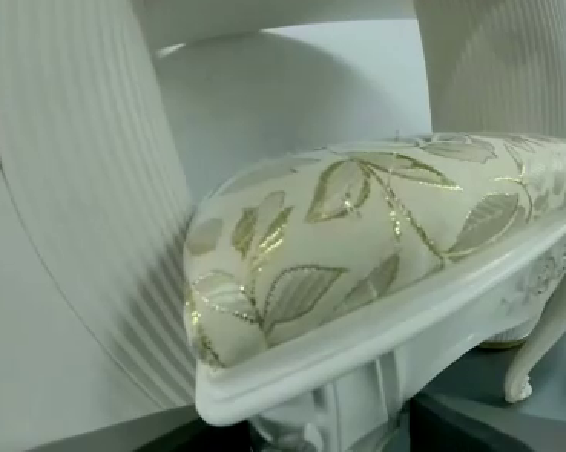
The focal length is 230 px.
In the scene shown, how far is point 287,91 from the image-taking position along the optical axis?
0.493 meters

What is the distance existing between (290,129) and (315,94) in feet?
0.324

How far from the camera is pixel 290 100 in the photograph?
500 millimetres

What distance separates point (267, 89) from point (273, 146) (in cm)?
12.0

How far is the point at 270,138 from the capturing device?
0.512 m

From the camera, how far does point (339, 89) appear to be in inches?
20.40

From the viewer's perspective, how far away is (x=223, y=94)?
1.516ft

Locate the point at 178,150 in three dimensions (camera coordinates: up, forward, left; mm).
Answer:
(153, 468, 208)

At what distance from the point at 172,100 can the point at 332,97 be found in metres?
0.332

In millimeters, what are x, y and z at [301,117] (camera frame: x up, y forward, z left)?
(243, 516, -34)

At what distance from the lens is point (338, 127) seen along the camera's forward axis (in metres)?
0.543

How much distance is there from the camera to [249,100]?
0.478 m

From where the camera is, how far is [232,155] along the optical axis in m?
0.499
